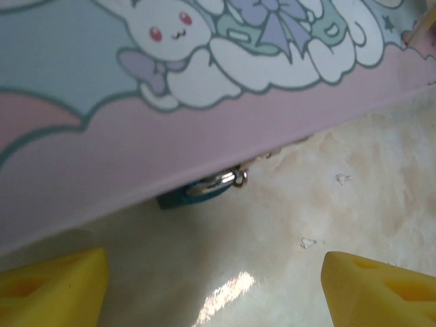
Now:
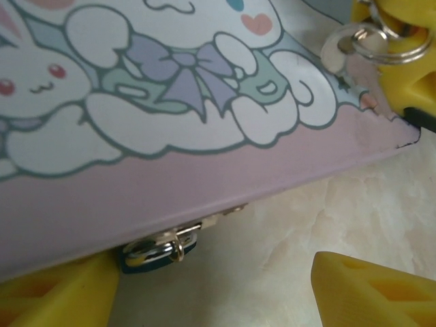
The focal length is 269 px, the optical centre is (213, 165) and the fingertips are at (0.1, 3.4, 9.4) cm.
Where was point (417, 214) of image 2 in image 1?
[415, 153]
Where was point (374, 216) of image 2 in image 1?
[376, 147]
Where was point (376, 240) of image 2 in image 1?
[375, 167]
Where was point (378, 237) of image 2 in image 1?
[377, 165]
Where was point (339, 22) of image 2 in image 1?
out of view
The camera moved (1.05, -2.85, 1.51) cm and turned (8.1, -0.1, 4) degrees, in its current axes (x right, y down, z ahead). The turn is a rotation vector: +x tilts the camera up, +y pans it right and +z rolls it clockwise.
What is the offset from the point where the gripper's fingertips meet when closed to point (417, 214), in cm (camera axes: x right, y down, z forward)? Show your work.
Same point in image 1: (415, 153)
Lens distortion: small
Corrected for the turn = (415, 153) rotated by (-8.1, 0.1, -4) degrees = (416, 177)
Disparity in y = 177 - 214 = -37 px
Pixels from centre = 177 - 165 = 12 px
Depth = (focal length * move down - pixels from centre * move ahead) / disparity = (269 * (-2.85) - 12 * 1.51) / (-37) = (-766.65 - 18.12) / (-37) = -784.77 / (-37) = 21.2 cm
Right of the camera: about 16.4 cm
Down from the camera: about 3.9 cm
Offset = (right, down, depth) - fingertips = (16.4, 3.9, 21.2) - (0.1, 3.4, 9.4) = (16.3, 0.5, 11.8) cm
Between the fingers? no
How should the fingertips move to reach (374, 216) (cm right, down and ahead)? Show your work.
Same point in image 1: (376, 147)
Lens distortion: small
Corrected for the turn = (376, 147) rotated by (-8.1, 0.1, -4) degrees = (376, 174)
Disparity in y = 174 - 216 = -42 px
Pixels from centre = 174 - 165 = 9 px
Depth = (focal length * move down - pixels from centre * move ahead) / disparity = (269 * (-2.85) - 9 * 1.51) / (-42) = (-766.65 - 13.59) / (-42) = -780.24 / (-42) = 18.6 cm
Right of the camera: about 11.3 cm
Down from the camera: about 3.5 cm
Offset = (right, down, depth) - fingertips = (11.3, 3.5, 18.6) - (0.1, 3.4, 9.4) = (11.2, 0.1, 9.2) cm
Between the fingers? no
